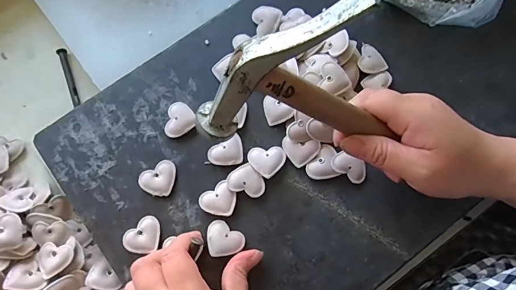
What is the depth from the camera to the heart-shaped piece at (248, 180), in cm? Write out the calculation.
Edge pixels: (232, 170), (260, 196)
Actual span across the view ≈ 3.4 cm
Apparent span = √((260 - 232)² + (196 - 170)²) = 38 px
Focal length ≈ 360 px
Distance from the camera = focal length · actual span / apparent span = 360 · 3.4 / 38 = 32.2 cm
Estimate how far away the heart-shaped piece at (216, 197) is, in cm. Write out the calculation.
Edge pixels: (198, 199), (236, 199)
Actual span across the view ≈ 3.4 cm
Apparent span = 236 - 198 = 38 px
Distance from the camera = focal length · actual span / apparent span = 360 · 3.4 / 38 = 32.2 cm
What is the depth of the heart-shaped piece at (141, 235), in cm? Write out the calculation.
Edge pixels: (144, 217), (143, 254)
Actual span across the view ≈ 3.3 cm
Apparent span = √((144 - 143)² + (254 - 217)²) = 37 px
Distance from the camera = focal length · actual span / apparent span = 360 · 3.3 / 37 = 32.1 cm
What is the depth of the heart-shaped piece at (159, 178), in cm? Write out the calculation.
Edge pixels: (138, 178), (175, 178)
Actual span across the view ≈ 3.4 cm
Apparent span = 175 - 138 = 37 px
Distance from the camera = focal length · actual span / apparent span = 360 · 3.4 / 37 = 33.1 cm
